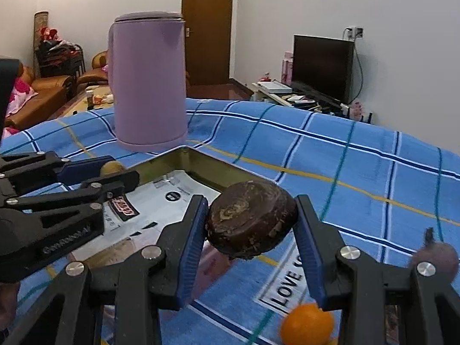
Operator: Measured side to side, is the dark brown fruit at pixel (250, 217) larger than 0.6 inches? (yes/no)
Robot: yes
